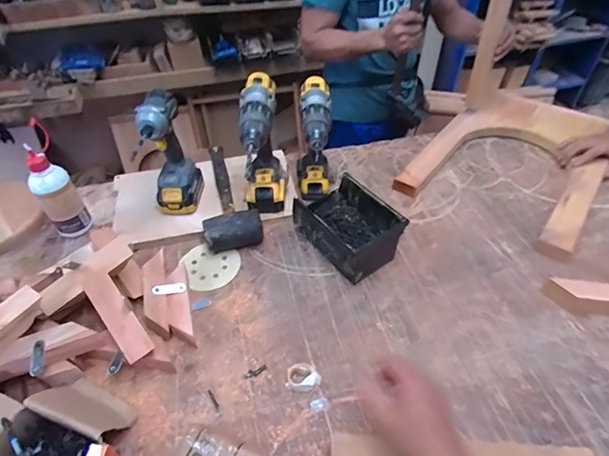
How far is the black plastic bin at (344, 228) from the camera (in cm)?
77.0
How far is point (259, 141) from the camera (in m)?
0.72
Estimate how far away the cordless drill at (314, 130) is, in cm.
82.1
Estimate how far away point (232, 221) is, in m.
0.84
